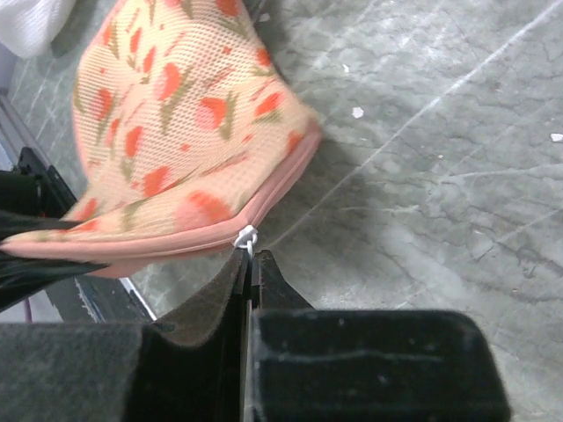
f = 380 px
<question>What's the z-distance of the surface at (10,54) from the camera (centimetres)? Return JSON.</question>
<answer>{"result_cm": 61.8}</answer>
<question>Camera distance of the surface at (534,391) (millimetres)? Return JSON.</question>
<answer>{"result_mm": 165}</answer>
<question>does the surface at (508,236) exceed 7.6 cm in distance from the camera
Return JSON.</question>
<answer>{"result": true}</answer>
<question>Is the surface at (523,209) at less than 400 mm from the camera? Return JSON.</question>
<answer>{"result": true}</answer>
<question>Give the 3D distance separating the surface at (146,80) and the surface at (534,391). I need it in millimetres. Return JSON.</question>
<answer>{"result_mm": 280}</answer>
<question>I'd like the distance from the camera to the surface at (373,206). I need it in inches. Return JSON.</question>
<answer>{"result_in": 8.5}</answer>
